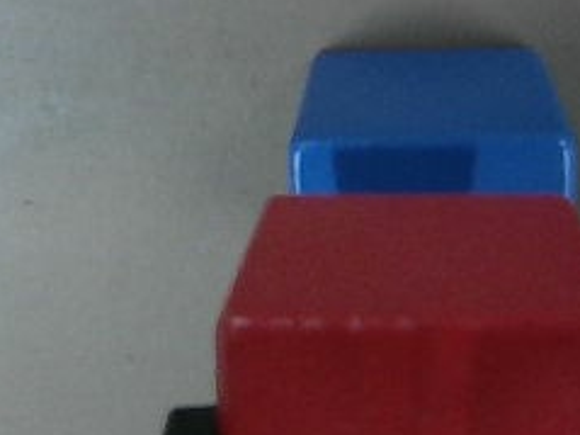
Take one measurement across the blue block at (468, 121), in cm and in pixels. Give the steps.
Real size ≈ 4.8 cm
Edges: (297, 118), (567, 123)
Size in the image = sqrt((567 - 297)^2 + (123 - 118)^2) = 270 px
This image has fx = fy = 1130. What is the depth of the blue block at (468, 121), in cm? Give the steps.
Depth = focal length * real size / size in the image = 1130 * 4.8 / 270 = 20.1 cm
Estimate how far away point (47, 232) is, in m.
0.259
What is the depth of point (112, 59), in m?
0.245
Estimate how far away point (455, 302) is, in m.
0.146
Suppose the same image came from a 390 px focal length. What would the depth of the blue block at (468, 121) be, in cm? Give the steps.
Depth = focal length * real size / size in the image = 390 * 4.8 / 270 = 6.9 cm
